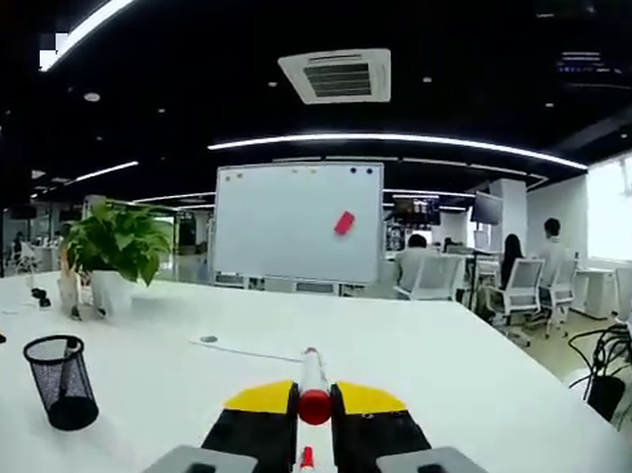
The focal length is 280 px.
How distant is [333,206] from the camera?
143.6 centimetres

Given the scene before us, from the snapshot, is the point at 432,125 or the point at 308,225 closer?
the point at 308,225

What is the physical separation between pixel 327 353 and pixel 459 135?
14.995 feet

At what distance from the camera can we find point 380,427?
7.0 centimetres

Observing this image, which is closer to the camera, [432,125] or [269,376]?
[269,376]

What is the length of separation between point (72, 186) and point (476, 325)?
23.119 ft

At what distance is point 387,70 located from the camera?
236.4 centimetres

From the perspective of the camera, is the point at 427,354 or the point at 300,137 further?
the point at 300,137

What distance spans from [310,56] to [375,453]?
8.856 feet

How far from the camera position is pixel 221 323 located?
692 mm

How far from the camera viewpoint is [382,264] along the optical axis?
1.396 meters

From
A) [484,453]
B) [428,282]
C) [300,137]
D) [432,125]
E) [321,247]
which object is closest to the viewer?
[484,453]

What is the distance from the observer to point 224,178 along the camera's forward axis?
1545 millimetres

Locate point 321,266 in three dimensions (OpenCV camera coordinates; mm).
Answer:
(28, 156, 1430)

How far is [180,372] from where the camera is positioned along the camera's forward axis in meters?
0.396

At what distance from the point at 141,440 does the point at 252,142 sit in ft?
15.394

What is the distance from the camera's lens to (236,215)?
4.981 feet

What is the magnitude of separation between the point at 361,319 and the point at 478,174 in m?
5.593

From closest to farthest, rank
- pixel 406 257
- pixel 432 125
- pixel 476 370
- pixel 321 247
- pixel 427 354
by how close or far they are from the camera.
pixel 476 370 → pixel 427 354 → pixel 321 247 → pixel 406 257 → pixel 432 125

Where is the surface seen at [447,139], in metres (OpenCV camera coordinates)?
(2.143, -1.600, 4.021)

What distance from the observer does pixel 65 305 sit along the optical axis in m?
0.622

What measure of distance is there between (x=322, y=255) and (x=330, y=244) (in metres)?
0.068

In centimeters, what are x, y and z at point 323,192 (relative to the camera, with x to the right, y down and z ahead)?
(4.3, -22.8, 144.7)
